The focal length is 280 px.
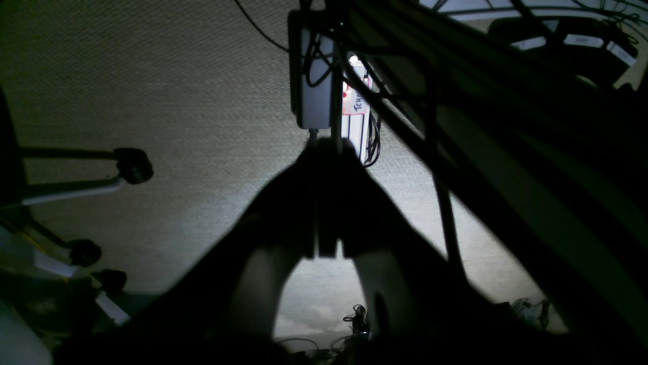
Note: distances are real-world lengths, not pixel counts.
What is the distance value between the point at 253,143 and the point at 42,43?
43.8 centimetres

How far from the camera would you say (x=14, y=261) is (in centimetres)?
85.1

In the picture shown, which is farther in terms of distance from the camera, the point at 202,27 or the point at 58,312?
the point at 58,312

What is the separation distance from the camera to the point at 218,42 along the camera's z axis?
1.793 ft

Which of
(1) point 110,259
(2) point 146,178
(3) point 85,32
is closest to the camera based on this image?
(3) point 85,32

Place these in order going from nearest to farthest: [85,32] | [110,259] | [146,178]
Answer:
[85,32] → [146,178] → [110,259]

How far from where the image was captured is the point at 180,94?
60.0cm

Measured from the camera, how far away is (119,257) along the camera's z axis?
2.935 ft

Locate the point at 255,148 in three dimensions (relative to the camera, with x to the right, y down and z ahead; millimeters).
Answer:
(-189, -95, 701)

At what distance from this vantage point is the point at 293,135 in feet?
2.254

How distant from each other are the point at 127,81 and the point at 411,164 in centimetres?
69.9

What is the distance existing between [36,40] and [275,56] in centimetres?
45.4

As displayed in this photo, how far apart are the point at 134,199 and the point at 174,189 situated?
0.119 metres

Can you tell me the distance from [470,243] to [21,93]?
1306mm

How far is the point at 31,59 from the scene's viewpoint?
532 millimetres

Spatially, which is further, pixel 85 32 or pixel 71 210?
pixel 71 210

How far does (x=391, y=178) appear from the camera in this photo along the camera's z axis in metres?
0.783

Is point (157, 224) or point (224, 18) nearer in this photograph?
point (224, 18)

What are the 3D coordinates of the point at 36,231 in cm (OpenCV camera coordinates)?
(-86.8, 13.7, 79.8)

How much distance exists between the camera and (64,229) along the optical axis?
80.3 cm

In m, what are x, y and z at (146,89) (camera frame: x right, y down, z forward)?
(-0.395, -0.205, 0.587)

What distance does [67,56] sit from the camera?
536 millimetres

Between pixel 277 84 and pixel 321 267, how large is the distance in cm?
69.8
